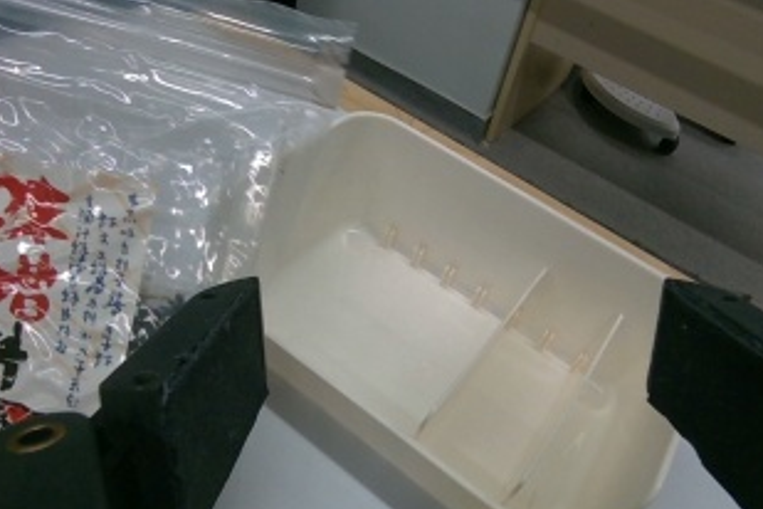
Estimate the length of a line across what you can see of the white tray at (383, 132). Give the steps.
True size ≈ 15.8 cm
Edges: (393, 463), (543, 204)
Apparent size = sqrt((543 - 393)^2 + (463 - 204)^2) = 299 px
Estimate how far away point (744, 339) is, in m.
0.076
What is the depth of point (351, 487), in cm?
26.5
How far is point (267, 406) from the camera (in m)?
0.284
